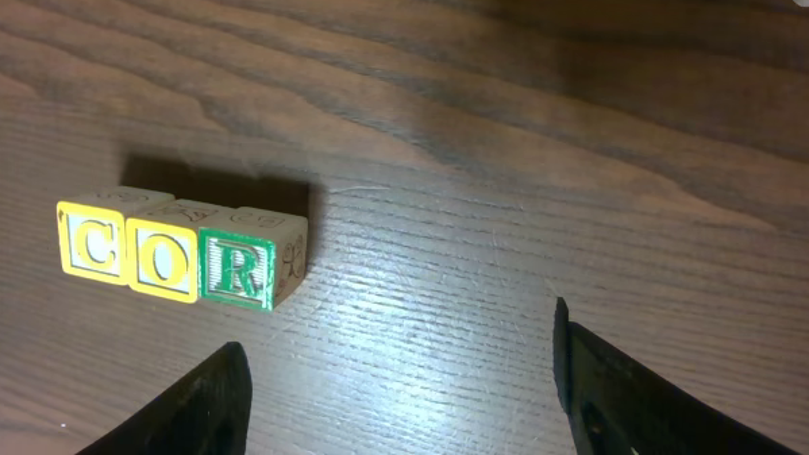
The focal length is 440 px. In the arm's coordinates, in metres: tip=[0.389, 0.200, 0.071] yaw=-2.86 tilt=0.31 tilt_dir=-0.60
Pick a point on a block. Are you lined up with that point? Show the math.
Block: pixel (253, 239)
Where the gripper would land: (429, 261)
Offset right in the image: about -0.058 m
Offset up in the image: about 0.013 m
Image right, in the arm's axes = (cos(yaw), sin(yaw)) = (cos(-2.86), sin(-2.86)) = (-0.961, -0.278)
Image up, in the arm's axes = (-sin(yaw), cos(yaw)) = (0.278, -0.961)
Move = offset right * image right + offset up * image up = -0.058 * (-0.961, -0.278) + 0.013 * (0.278, -0.961) = (0.059, 0.004) m
New position = tip + move = (0.389, 0.200) + (0.059, 0.004) = (0.448, 0.204) m
Length of the move = sqrt(0.059^2 + 0.004^2) = 0.059 m
Lined up (within 0.02 m)? 0.059 >= 0.02, so no
